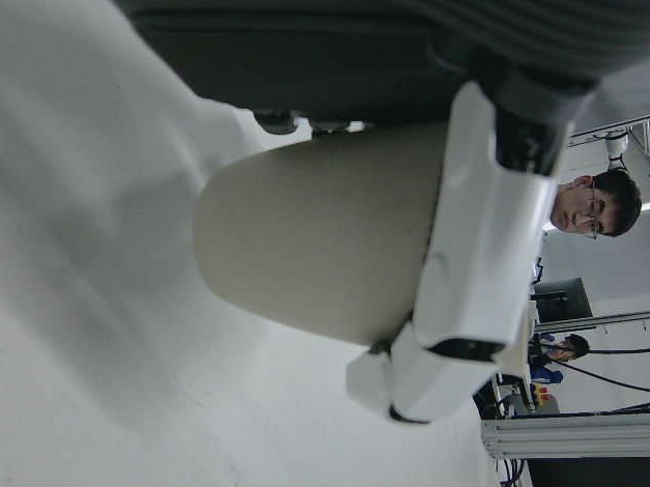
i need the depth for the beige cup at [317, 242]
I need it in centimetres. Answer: 11.5 cm.
